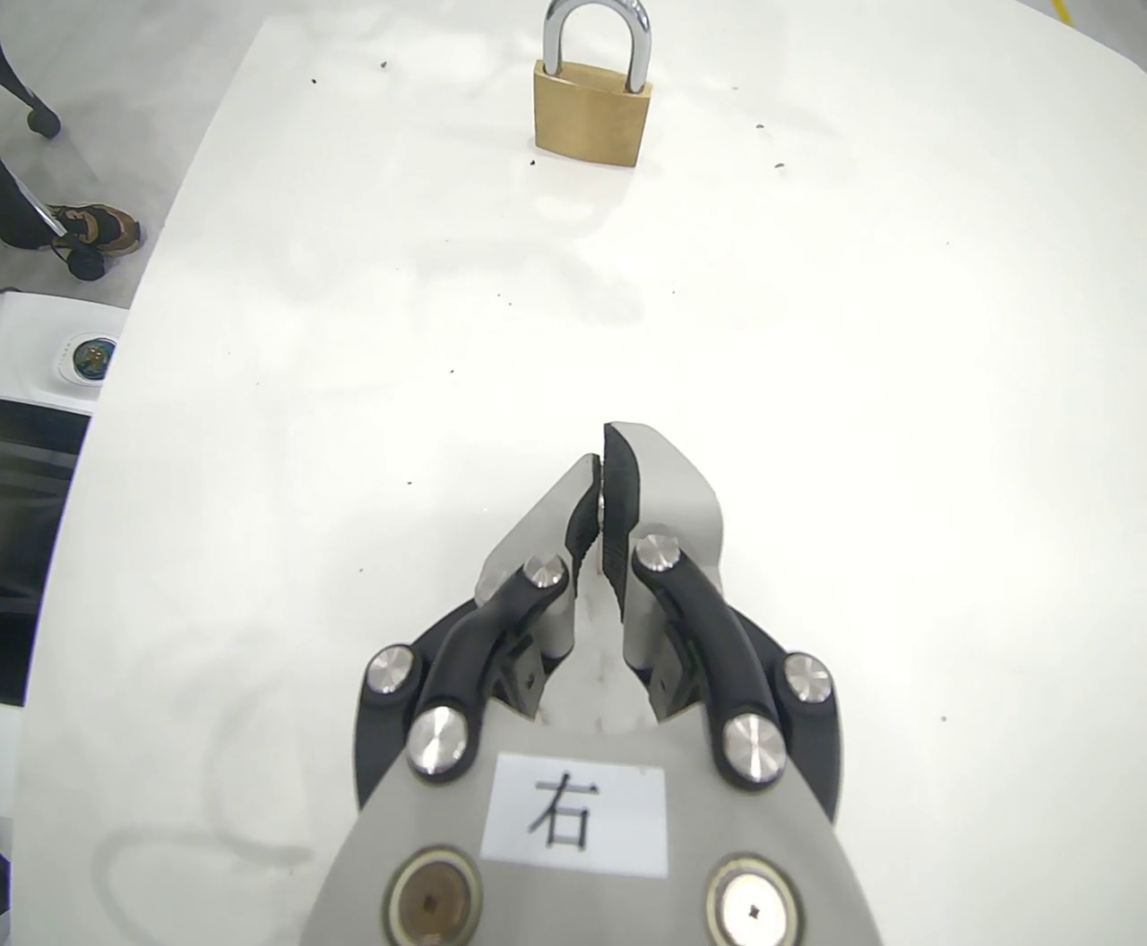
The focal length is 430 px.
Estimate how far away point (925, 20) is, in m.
0.228
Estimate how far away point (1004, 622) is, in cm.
14.9
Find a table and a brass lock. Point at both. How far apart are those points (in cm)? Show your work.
Table: pixel (895, 358), depth ~ 17.0 cm
Brass lock: pixel (591, 116), depth ~ 16.7 cm
Gap across the image ~ 15.6 cm
Depth gap = 17.0 - 16.7 = 0.3 cm
Total distance = sqrt(gap across the image**2 + depth gap**2) = sqrt(15.6**2 + 0.3**2) = 15.6 cm
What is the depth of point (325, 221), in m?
0.167
